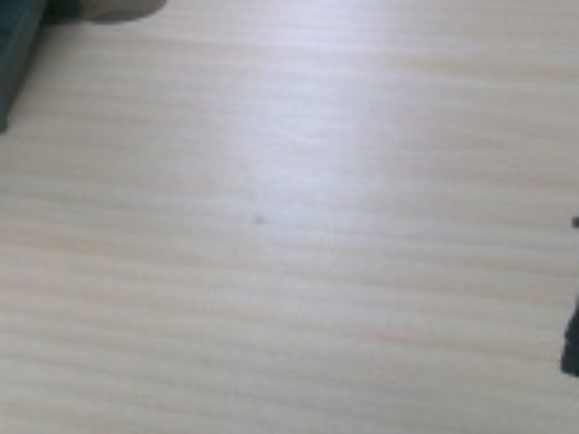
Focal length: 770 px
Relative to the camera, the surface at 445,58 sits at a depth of 12.5 in.
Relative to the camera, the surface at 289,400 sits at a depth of 7.6 in.
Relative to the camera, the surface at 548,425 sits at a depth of 7.5 in.
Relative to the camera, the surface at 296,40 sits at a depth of 12.9 in.
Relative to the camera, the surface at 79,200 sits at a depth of 9.7 in.
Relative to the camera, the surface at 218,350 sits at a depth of 8.0 in.
